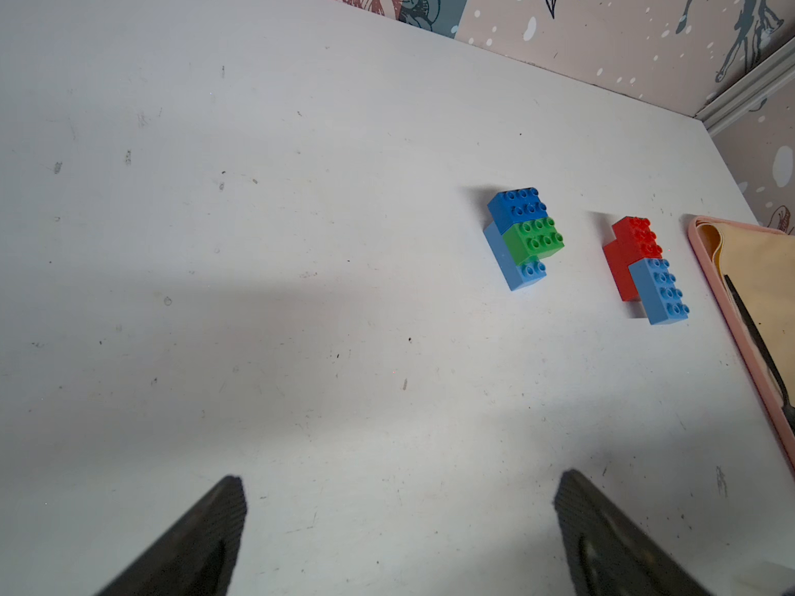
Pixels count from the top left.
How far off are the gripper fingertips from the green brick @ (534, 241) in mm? 264 mm
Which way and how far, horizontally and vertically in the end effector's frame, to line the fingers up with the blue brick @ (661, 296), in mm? Right: 265 mm, down: 73 mm
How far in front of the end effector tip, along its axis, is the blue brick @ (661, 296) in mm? 244 mm
